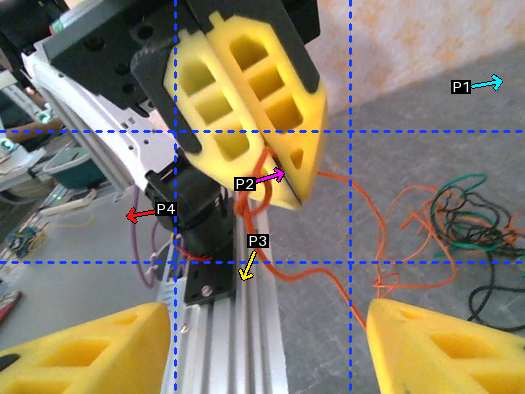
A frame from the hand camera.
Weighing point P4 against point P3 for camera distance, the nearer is point P3.
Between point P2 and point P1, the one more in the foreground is point P2.
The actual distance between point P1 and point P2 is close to 24.6 inches.
